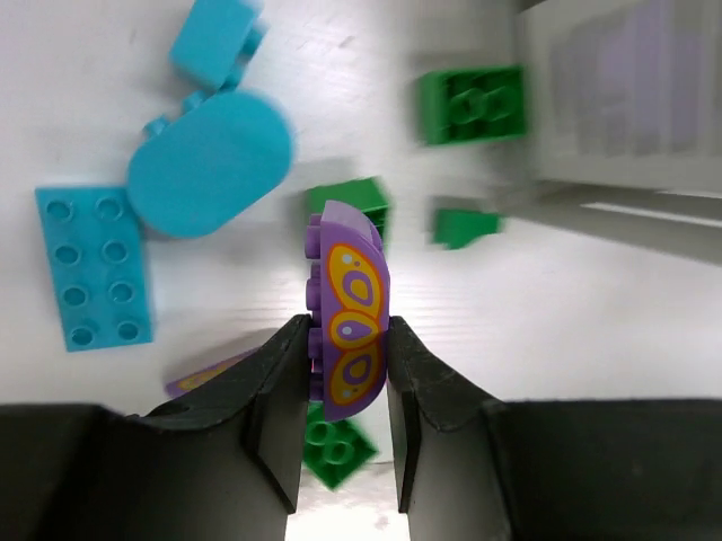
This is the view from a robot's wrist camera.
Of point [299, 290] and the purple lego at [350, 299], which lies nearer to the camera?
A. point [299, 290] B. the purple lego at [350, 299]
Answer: B.
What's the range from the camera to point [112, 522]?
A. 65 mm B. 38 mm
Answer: B.
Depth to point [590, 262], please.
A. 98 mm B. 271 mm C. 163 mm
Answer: B.
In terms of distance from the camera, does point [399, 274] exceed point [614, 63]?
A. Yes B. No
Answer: A.
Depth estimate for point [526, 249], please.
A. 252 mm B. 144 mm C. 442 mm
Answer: A.
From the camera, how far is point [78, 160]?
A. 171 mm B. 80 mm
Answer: A.
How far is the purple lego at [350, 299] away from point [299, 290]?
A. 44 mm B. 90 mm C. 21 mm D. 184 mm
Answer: B.
